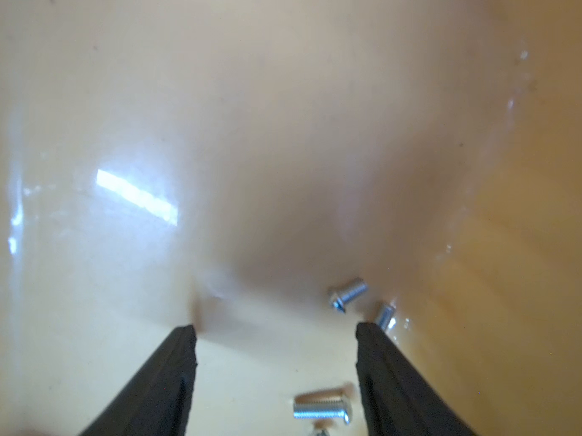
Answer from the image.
To grasp the small screw at (386, 309), the jaws have to slide right.
The small screw at (386, 309) appears at a camera distance of eleven centimetres.
